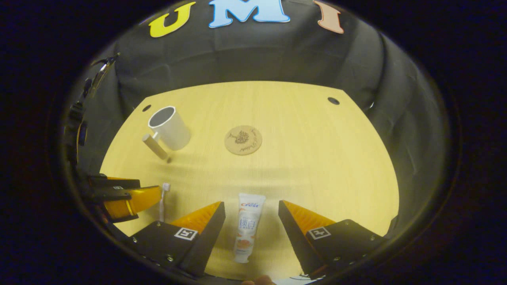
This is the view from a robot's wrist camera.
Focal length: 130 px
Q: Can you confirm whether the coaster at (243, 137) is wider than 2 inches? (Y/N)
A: Y
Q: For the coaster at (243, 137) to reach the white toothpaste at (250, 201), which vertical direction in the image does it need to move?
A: down
